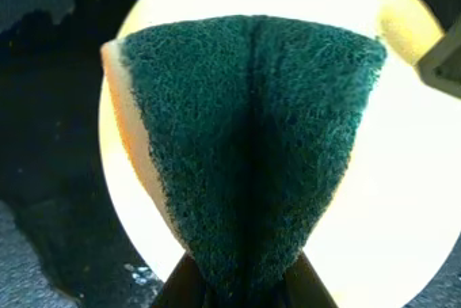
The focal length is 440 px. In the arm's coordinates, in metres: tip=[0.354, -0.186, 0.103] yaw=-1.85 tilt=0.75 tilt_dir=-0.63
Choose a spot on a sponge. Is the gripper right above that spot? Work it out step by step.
Sponge: pixel (240, 88)
Where the gripper would land: (165, 225)
Offset right in the image ≈ -0.006 m, after correcting for the viewing angle (in raw pixels, the point is right of the landing spot)
Offset up in the image ≈ 0.032 m
Image right, in the arm's axes = (cos(yaw), sin(yaw)) = (cos(-1.85), sin(-1.85)) = (-0.276, -0.961)
Image up, in the arm's axes = (-sin(yaw), cos(yaw)) = (0.961, -0.276)
Move = offset right * image right + offset up * image up = -0.006 * (-0.276, -0.961) + 0.032 * (0.961, -0.276) = (0.032, -0.003) m
New position = tip + move = (0.354, -0.186) + (0.032, -0.003) = (0.386, -0.189) m
Length of the move = sqrt(0.032^2 + (-0.003)^2) = 0.032 m
Lined up (within 0.02 m)? 0.032 >= 0.02, so no
